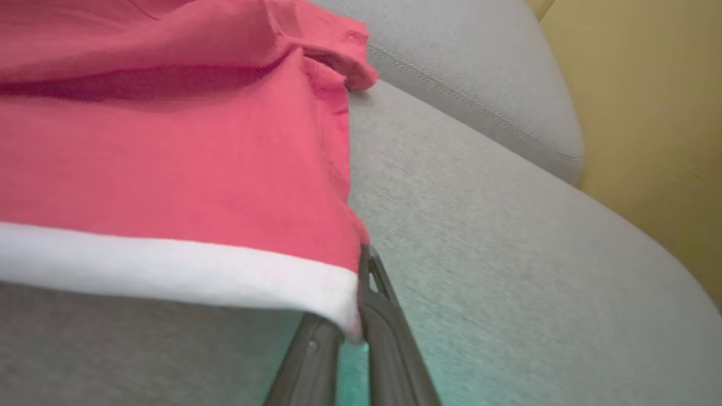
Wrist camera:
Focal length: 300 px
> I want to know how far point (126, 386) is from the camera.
Roughly 0.072 m.
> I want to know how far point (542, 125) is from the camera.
Roughly 0.434 m.
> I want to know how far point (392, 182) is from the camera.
Roughly 0.163 m.
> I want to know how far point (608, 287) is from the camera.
Roughly 0.183 m.
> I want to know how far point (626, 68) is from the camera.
Roughly 0.547 m.
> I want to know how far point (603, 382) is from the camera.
Roughly 0.133 m.
